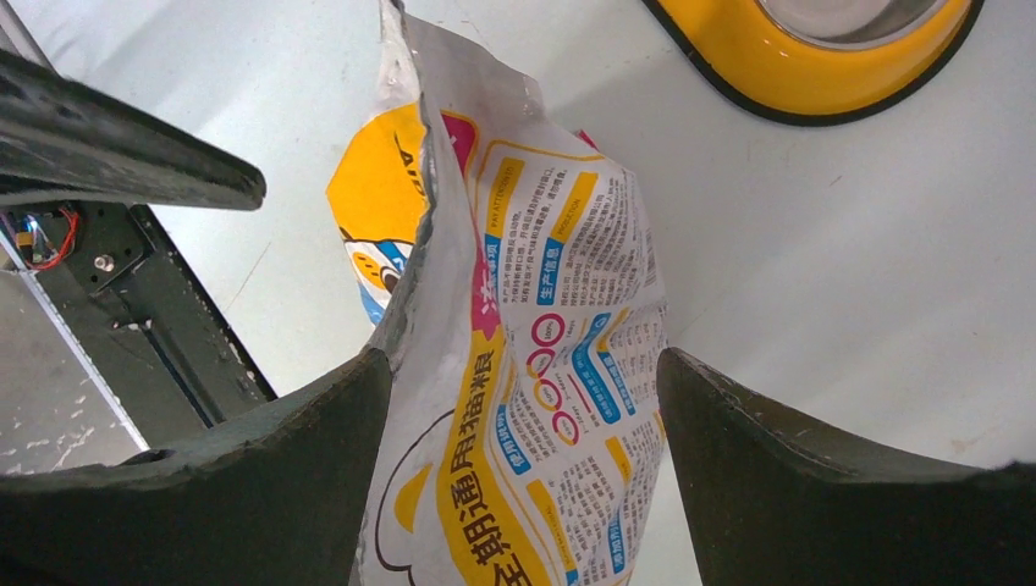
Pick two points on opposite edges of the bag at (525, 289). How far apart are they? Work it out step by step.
Physical size ~ 16.7 cm
Endpoints: (364, 303), (660, 279)
Size in the image = sqrt((660 - 364)**2 + (303 - 279)**2) = 297 px
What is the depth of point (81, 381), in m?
0.462
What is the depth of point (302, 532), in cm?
9.3
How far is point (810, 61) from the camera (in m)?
0.347
